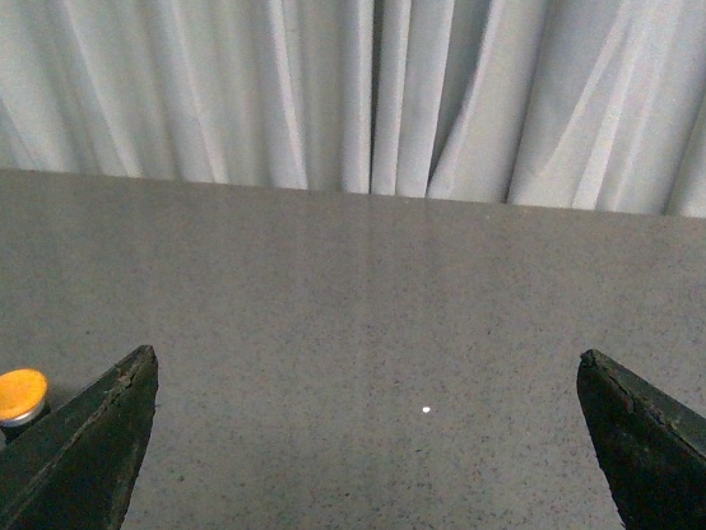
Which way is the button located at (14, 398) from the hand, and how far along each of the hand's axes? Answer: Left by 19.9 centimetres, then down by 16.2 centimetres, then forward by 14.3 centimetres
